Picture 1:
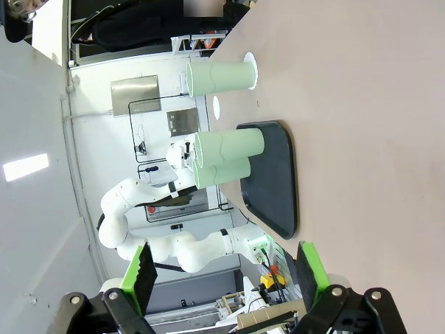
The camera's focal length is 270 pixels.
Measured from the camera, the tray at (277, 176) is 0.60 m away.
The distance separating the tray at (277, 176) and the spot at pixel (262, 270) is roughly 0.80 m.
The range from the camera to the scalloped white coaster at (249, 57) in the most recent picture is 0.64 m.
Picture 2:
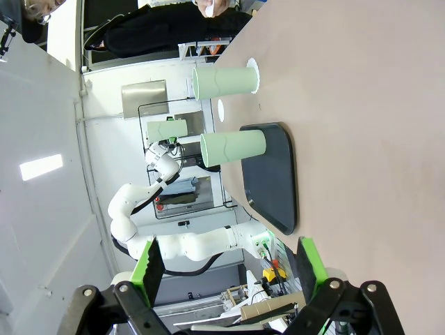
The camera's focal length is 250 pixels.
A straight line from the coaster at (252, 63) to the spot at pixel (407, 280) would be 0.59 m long.
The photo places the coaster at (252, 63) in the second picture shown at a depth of 0.62 m.
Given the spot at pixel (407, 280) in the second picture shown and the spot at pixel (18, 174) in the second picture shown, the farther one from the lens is the spot at pixel (18, 174) in the second picture shown.
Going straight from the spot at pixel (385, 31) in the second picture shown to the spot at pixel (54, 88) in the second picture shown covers 3.67 m.
